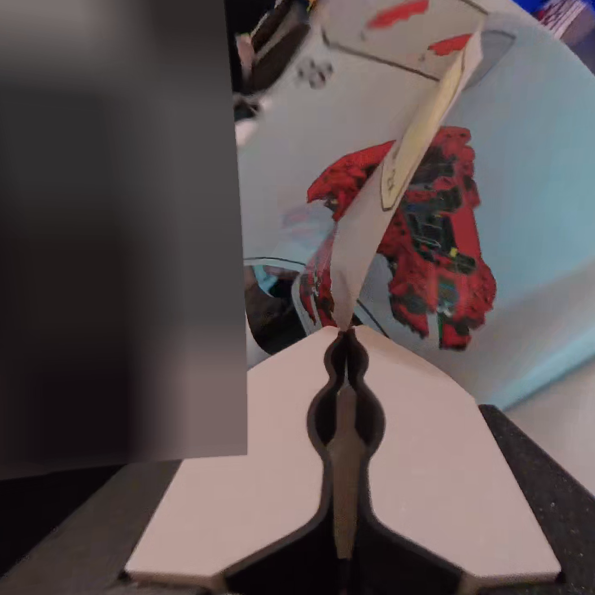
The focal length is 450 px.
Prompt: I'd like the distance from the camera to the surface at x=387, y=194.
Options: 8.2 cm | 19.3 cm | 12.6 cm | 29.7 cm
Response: 12.6 cm

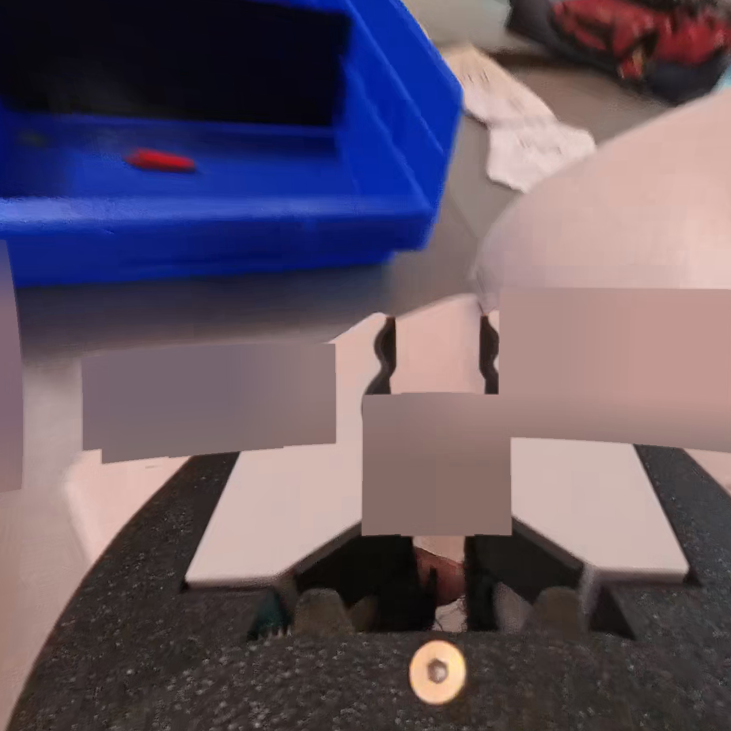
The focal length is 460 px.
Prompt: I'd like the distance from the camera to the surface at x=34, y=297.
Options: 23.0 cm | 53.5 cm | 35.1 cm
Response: 23.0 cm

